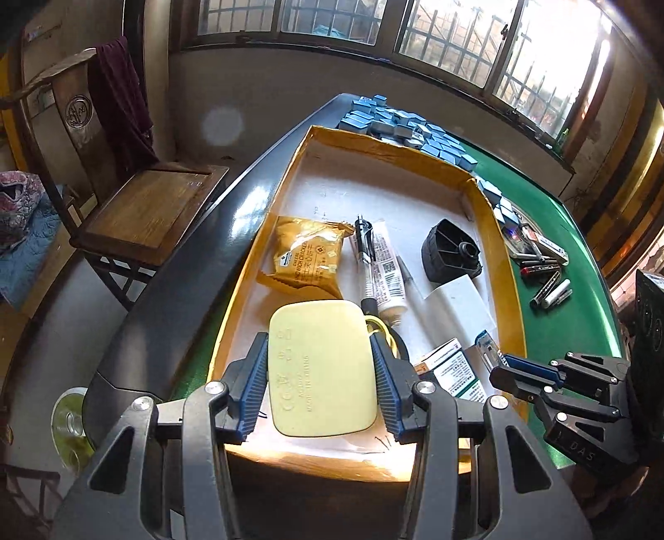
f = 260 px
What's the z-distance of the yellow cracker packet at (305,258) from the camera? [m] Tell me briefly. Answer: The depth is 0.179 m.
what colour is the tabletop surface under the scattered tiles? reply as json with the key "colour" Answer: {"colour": "green"}
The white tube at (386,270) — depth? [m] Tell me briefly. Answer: That's 0.199 m.
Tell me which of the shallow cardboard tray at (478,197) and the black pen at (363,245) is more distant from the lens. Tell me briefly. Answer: The shallow cardboard tray is farther.
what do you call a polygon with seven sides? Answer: a heptagon
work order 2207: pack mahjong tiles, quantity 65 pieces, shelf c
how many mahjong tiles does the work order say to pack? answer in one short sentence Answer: the work order says to pack 65 pieces.
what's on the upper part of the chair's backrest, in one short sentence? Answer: there's a round carved-looking emblem on it.
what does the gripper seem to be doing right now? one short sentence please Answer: it seems to be picking up or placing a pale yellow rounded case over a box of small items.
